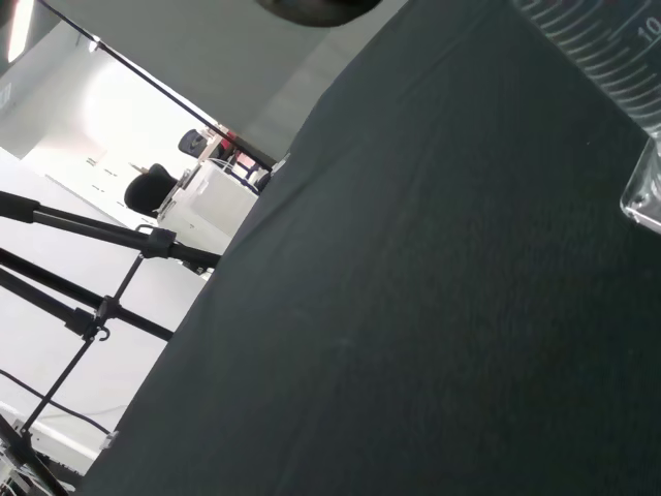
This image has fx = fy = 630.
> Is the cylinder at 609,53 further back in the scene than point 437,365?
no
> does the camera sit more than 350 centimetres from point 3,69
yes
> what depth is point 500,207 at
24.2 centimetres
> Does the camera see point 272,199 at a greater distance than point 137,458?
yes
> Please tell me whether point 534,174 or point 162,129 is farther from the camera.
point 162,129
> Distance from the cylinder at 609,53 to point 3,69?
749.7 centimetres
